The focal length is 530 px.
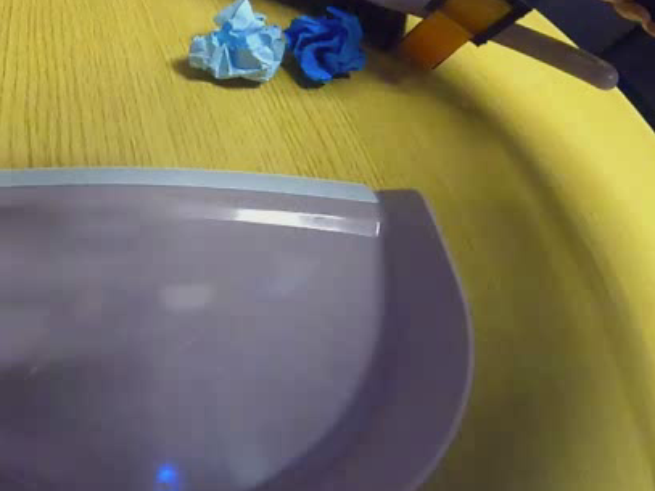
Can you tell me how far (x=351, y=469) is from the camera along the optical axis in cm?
14.0

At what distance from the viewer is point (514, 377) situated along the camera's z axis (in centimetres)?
20.5

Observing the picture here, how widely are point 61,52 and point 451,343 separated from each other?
0.23 metres

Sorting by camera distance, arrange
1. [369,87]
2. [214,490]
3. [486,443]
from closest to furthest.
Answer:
[214,490] < [486,443] < [369,87]

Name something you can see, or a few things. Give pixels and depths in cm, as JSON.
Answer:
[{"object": "dustpan", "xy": [153, 335], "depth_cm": 15.1}]

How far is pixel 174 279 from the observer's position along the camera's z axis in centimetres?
16.2

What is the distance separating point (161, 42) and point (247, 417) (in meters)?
0.22

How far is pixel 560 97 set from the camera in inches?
14.90

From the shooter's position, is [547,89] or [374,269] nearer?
[374,269]

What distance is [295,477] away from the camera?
0.461 feet

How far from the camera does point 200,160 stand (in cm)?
20.7

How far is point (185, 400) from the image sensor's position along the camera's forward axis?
5.66 inches

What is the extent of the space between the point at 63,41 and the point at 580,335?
0.31 meters

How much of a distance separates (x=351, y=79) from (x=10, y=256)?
0.20m

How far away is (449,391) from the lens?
0.15 m

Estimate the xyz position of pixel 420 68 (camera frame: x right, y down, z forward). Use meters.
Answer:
(0.065, -0.129, 0.310)

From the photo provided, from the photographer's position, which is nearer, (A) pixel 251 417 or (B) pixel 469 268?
(A) pixel 251 417

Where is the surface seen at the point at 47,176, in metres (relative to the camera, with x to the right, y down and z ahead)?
(-0.092, -0.032, 0.157)
